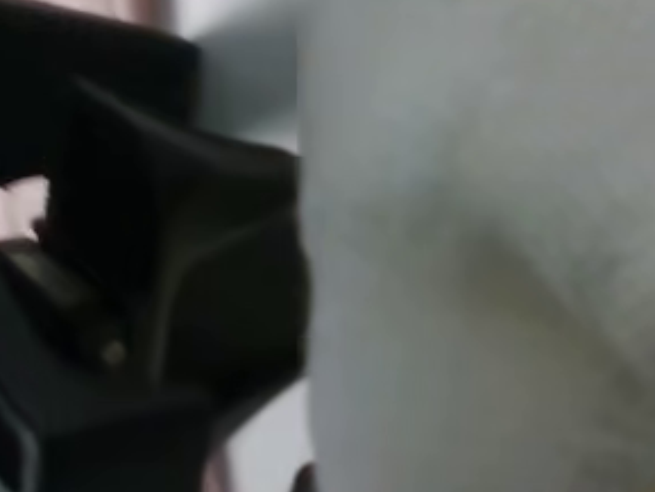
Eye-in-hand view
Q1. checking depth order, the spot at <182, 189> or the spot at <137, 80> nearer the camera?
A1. spot at <182, 189>

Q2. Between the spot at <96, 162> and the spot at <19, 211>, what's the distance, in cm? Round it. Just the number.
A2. 15

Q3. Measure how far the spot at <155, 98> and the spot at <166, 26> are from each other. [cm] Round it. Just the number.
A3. 2

